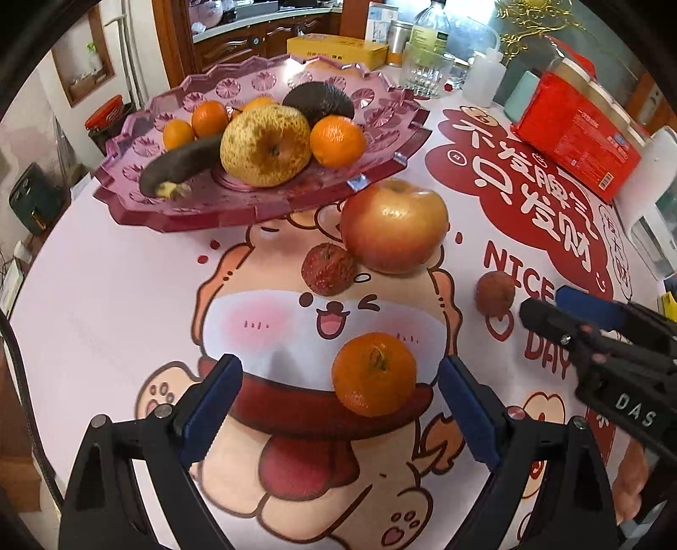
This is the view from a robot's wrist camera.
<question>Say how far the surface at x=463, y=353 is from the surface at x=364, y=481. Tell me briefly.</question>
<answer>Roughly 0.105 m.</answer>
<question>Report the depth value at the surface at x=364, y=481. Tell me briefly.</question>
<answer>Close to 0.122 m.</answer>
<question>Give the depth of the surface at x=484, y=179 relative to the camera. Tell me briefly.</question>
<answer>0.240 m from the camera.</answer>
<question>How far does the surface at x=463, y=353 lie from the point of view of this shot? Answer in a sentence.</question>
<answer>It's 0.159 m away.</answer>
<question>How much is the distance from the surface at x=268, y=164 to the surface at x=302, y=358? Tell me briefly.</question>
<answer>Straight line: 0.132 m.</answer>
